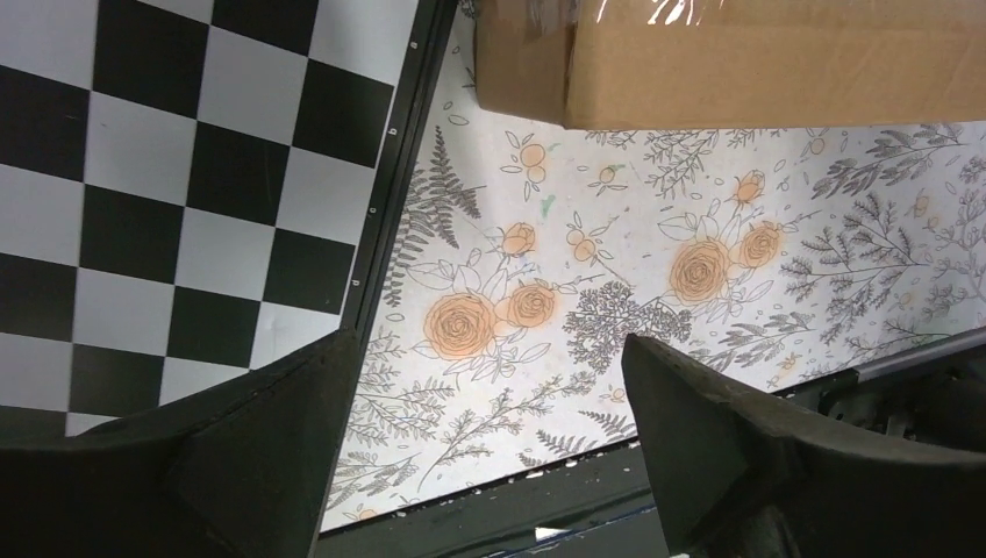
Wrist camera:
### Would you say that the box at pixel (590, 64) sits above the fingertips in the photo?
Yes.

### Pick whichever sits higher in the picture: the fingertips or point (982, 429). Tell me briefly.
In the picture, the fingertips appear higher than point (982, 429).

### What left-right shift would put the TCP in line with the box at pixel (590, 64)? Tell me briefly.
Probably 25 millimeters right.

